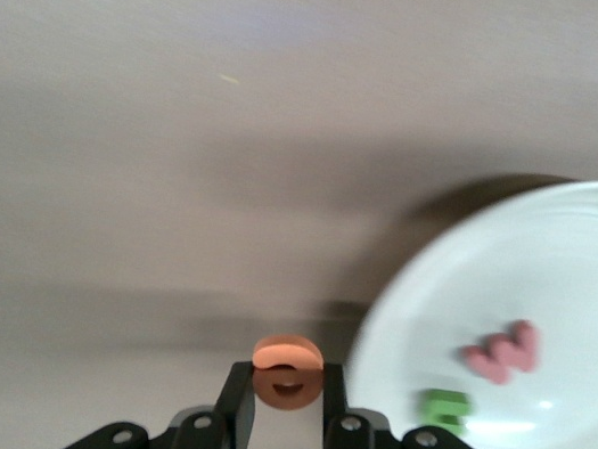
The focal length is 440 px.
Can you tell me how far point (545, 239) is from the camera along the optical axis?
0.629 ft

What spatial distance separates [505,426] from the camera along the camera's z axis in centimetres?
22.8

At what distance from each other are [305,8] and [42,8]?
0.316ft

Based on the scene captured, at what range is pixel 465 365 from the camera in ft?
0.703

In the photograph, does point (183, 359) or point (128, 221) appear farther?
point (183, 359)

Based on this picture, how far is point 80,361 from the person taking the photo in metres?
0.213

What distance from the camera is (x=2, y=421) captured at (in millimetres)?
223

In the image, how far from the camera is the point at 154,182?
0.612 ft

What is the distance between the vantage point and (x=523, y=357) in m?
0.208

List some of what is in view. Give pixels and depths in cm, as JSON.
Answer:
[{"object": "beige plate", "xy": [590, 276], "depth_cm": 20.0}]

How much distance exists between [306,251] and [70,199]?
0.102 metres

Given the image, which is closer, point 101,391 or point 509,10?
point 509,10

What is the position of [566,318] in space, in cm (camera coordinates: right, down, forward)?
(13.1, 4.6, 20.7)

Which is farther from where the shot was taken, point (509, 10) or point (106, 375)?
point (106, 375)

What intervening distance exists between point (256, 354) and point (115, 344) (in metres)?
0.096

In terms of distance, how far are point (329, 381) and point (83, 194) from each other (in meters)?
0.127

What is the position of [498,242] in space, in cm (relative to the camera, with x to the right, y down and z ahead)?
(8.8, 0.8, 19.1)

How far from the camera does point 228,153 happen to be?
18.3 centimetres
